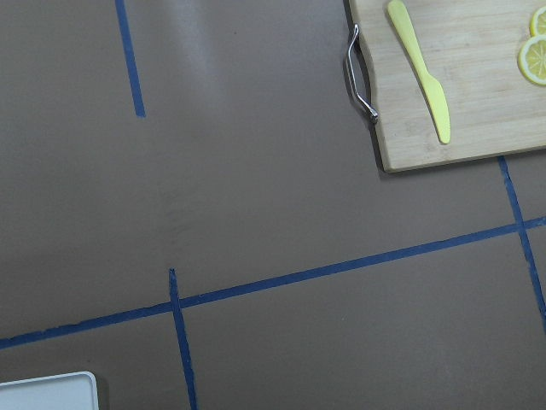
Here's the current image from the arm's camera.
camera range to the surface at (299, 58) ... 18.0 in.
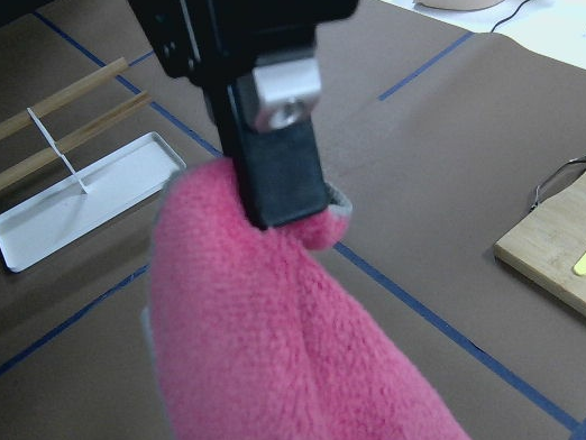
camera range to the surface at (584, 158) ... 22.0 in.
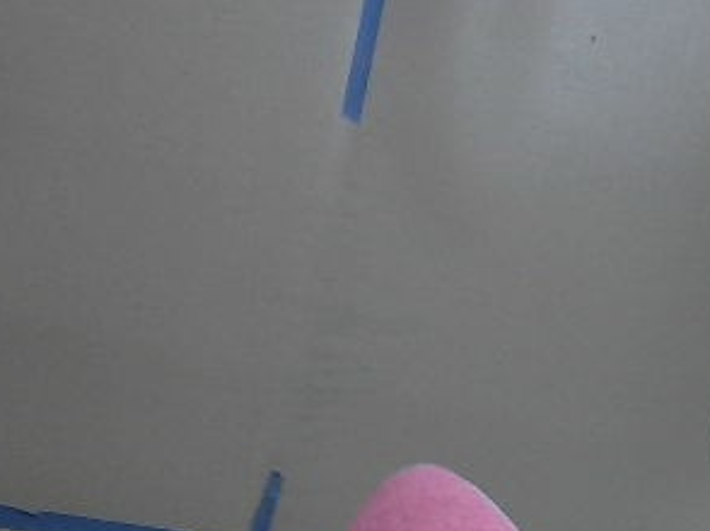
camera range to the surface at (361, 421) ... 20.6 in.
